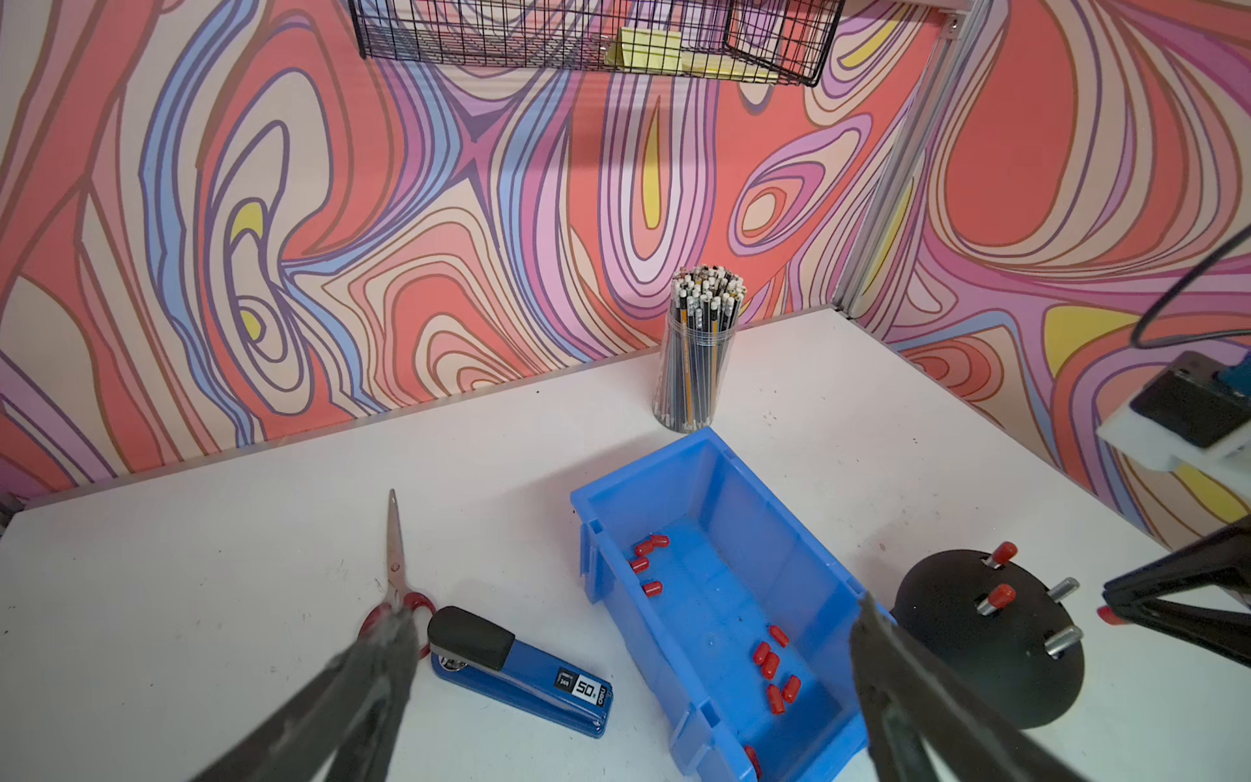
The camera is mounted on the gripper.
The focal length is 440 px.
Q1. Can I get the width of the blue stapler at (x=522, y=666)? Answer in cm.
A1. 5.0 cm.

